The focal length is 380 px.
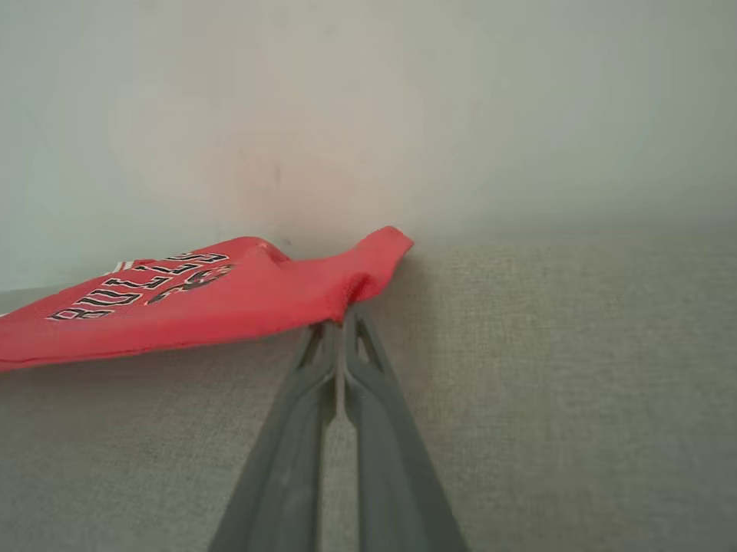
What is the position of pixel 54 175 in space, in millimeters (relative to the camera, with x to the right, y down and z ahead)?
(-393, -126, 446)

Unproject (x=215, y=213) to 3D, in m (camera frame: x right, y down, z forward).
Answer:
(-0.182, -0.074, 0.443)

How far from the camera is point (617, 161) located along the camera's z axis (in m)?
0.315

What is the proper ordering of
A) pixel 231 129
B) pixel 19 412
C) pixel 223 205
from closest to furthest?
pixel 19 412 → pixel 231 129 → pixel 223 205

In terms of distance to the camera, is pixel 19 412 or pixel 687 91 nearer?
pixel 19 412

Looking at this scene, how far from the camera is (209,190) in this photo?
0.420 m

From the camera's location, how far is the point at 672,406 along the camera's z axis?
0.154 metres

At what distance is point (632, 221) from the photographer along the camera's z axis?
35.2 cm

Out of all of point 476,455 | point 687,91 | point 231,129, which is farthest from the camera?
point 231,129

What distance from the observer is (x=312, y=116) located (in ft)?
1.103

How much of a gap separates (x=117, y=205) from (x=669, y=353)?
0.555 m

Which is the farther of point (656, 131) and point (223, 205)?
point (223, 205)

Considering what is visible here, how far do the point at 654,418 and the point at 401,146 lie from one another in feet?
0.889

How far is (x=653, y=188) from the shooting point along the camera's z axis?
326mm

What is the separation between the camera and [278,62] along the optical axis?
1.008ft

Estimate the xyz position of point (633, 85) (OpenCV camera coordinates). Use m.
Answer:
(0.193, -0.139, 0.274)

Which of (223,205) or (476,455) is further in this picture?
(223,205)

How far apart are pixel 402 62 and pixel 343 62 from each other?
4.7 centimetres

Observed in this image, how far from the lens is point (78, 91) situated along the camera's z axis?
0.358 m

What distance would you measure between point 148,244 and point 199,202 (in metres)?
0.134

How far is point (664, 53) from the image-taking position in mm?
256

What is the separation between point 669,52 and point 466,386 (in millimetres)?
271

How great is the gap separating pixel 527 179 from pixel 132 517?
1.195 feet
